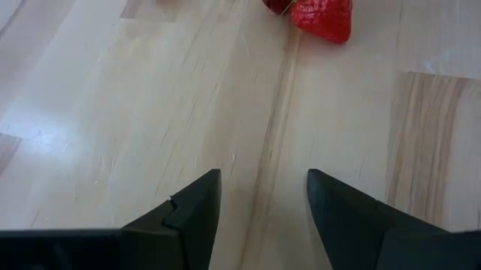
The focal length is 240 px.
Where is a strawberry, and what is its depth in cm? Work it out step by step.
Position in the image: (323, 19)
Edge pixels: (292, 22), (351, 22)
Span in the image = 351 − 292 = 59 px
Actual span ≈ 2.9 cm
Distance from the camera = focal length × actual span ÷ span in the image = 240 × 2.9 ÷ 59 = 11.8 cm
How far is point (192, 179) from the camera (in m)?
0.12
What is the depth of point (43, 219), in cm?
12.4
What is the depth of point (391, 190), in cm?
10.6
